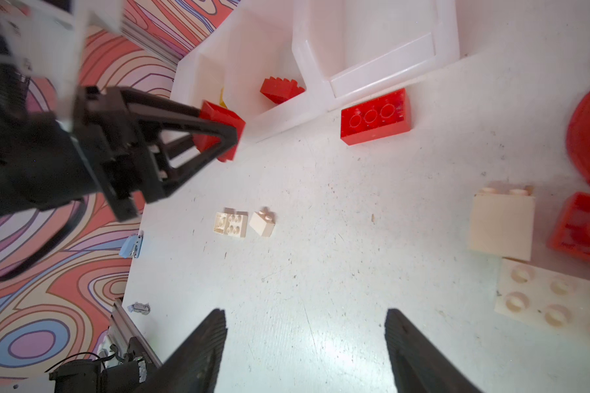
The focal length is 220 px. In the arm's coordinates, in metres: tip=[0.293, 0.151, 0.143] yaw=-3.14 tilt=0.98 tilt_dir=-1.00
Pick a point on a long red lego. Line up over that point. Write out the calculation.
Long red lego: at (379, 118)
Spot straight below the gripper: (392, 295)
Error right in the image ≈ 0.013 m, after correcting for the viewing angle (in raw pixels, the point is left of the landing spot)
Error up in the image ≈ 0.150 m
Image right, in the arm's axes = (cos(yaw), sin(yaw)) = (cos(-3.14), sin(-3.14)) = (-1.000, -0.002)
Image up, in the arm's axes = (-sin(yaw), cos(yaw)) = (0.002, -1.000)
Move = error right × image right + error up × image up = 0.013 × (-1.000, -0.002) + 0.150 × (0.002, -1.000) = (-0.013, -0.150) m
New position = tip + move = (0.293, 0.151) + (-0.013, -0.150) = (0.280, 0.001) m
Distance to move = √((-0.013)² + (-0.150)²) = 0.151 m
Lined up before the move (within 0.02 m)? 0.151 ≥ 0.02, so no
